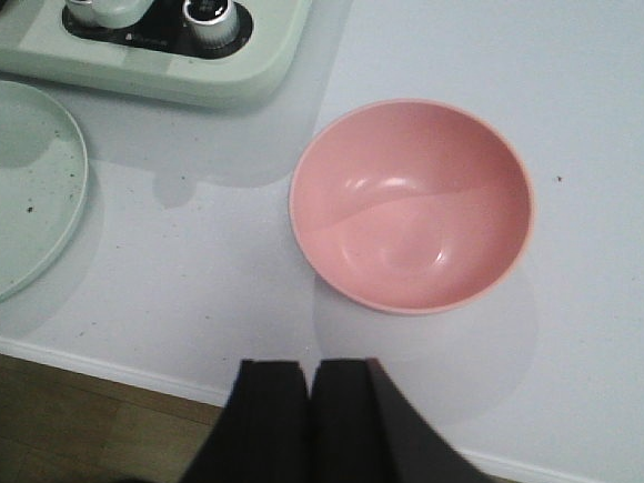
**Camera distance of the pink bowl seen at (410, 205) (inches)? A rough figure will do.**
About 14 inches from the camera.

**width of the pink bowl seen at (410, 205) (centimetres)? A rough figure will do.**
14 centimetres wide.

